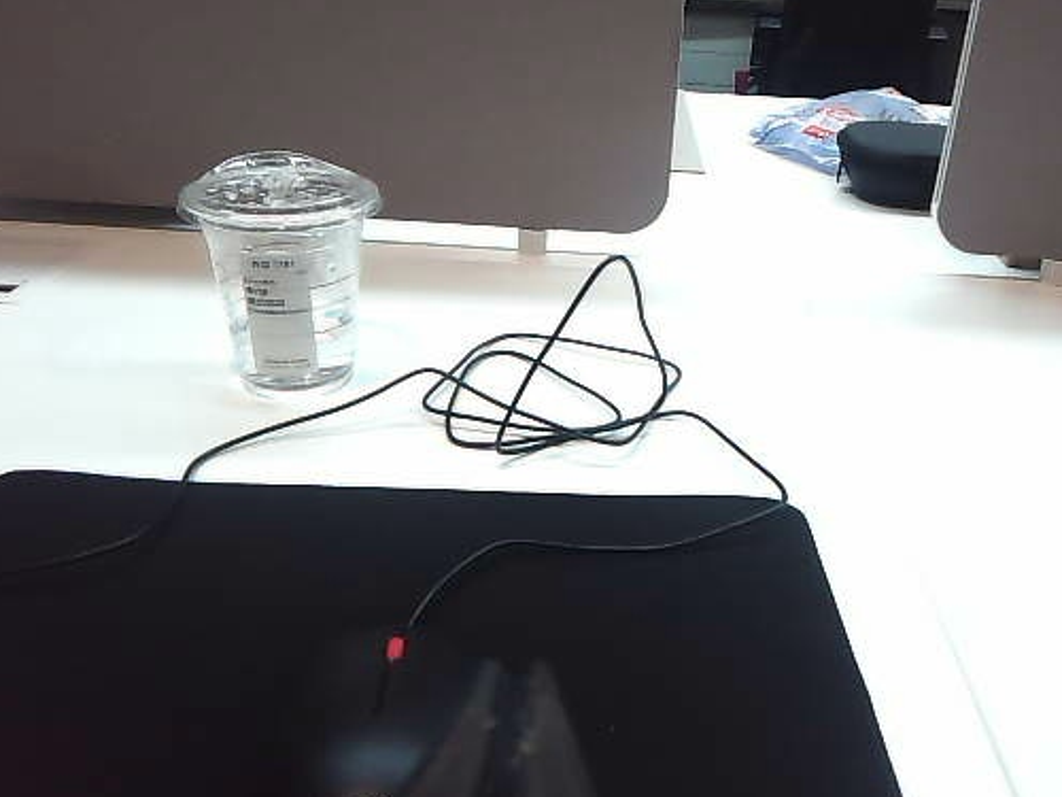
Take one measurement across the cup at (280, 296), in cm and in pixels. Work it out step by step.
Physical span ~ 12.7 cm
Edge pixels: (280, 151), (280, 392)
Apparent span = 392 - 151 = 241 px
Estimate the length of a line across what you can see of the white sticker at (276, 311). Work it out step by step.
Physical span ~ 3.0 cm
Edge pixels: (249, 313), (311, 309)
Apparent span = sqrt((311 - 249)**2 + (313 - 309)**2) = 62 px
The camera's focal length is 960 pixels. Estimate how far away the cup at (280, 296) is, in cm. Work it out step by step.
Depth = focal length * physical span / apparent span = 960 * 12.7 / 241 = 50.6 cm
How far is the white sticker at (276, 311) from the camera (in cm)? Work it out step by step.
Depth = focal length * physical span / apparent span = 960 * 3.0 / 62 = 46.5 cm
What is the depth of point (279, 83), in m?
0.684
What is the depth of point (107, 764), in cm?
29.0
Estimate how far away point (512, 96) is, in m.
0.679
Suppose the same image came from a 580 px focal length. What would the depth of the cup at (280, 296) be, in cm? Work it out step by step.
Depth = focal length * physical span / apparent span = 580 * 12.7 / 241 = 30.6 cm
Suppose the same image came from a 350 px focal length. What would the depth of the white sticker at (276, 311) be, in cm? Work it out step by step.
Depth = focal length * physical span / apparent span = 350 * 3.0 / 62 = 16.9 cm
